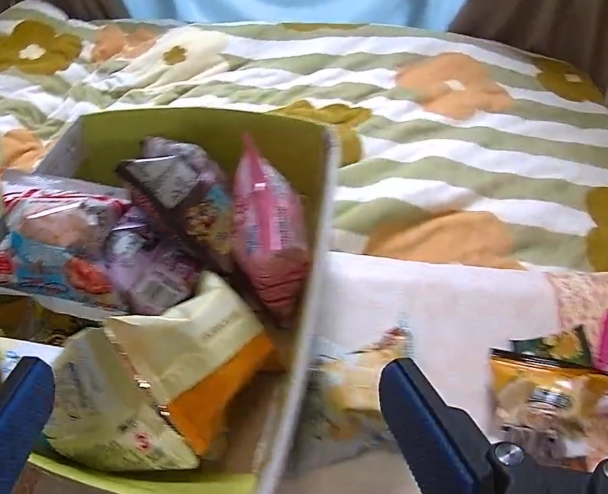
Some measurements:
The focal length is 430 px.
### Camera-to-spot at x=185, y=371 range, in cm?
26.2 cm

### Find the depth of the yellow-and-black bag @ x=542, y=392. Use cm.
26.9 cm

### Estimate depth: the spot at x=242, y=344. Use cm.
28.7 cm

